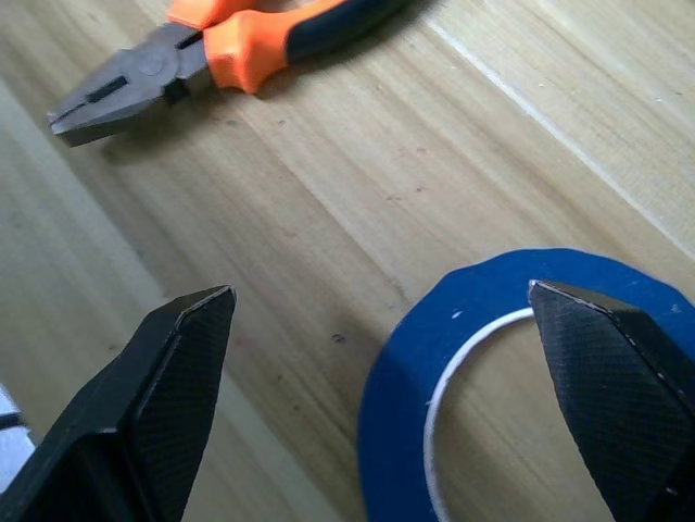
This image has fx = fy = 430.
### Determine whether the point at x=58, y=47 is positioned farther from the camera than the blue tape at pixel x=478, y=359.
yes

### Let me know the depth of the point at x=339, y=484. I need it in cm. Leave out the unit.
12.5

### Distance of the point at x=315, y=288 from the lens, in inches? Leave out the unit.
5.5

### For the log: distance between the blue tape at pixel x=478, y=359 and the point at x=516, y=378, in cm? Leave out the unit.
1.3

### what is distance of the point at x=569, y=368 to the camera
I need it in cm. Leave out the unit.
8.6

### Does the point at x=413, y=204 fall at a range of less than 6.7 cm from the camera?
no

